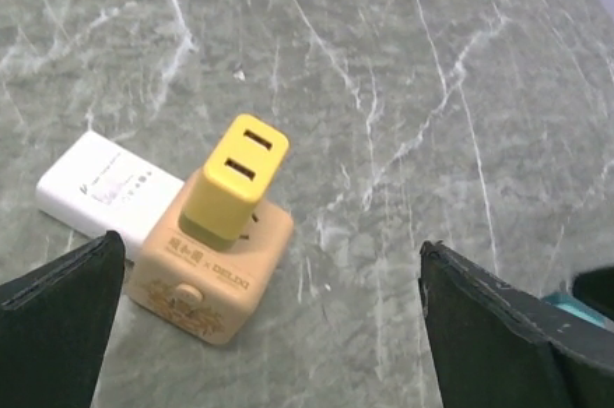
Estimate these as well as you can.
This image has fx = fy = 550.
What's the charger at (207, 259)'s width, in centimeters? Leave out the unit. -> 5.4
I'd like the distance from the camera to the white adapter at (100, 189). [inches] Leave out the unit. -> 10.6
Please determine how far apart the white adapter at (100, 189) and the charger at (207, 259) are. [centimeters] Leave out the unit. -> 7.4
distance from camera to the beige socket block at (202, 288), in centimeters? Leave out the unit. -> 23.6
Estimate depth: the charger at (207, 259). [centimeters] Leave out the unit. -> 23.8
